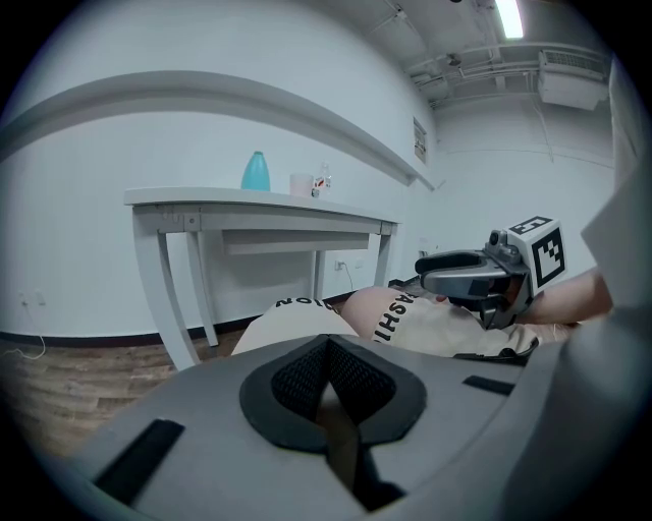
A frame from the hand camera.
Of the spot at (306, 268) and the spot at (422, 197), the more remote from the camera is the spot at (422, 197).
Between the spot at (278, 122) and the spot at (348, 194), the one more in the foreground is the spot at (278, 122).
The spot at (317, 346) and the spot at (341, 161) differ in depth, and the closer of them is the spot at (317, 346).
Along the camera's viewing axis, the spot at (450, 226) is 177.5 centimetres out.
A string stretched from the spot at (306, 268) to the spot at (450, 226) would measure 207.3 centimetres.
